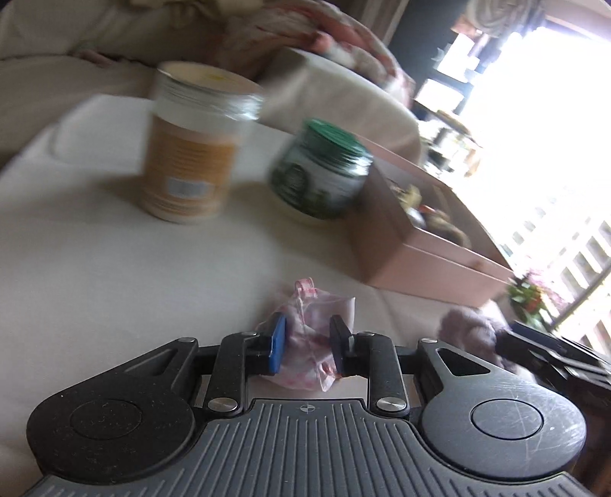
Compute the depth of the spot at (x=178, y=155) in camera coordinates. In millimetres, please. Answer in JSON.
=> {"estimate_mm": 160}
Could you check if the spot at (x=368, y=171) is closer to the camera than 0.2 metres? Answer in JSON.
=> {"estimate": false}
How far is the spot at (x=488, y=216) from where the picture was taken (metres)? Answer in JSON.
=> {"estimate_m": 2.16}
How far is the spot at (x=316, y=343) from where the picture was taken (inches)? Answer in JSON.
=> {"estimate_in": 5}
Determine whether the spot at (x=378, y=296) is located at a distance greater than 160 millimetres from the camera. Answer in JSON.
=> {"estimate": true}
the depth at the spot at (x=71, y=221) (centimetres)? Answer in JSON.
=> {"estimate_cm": 15}
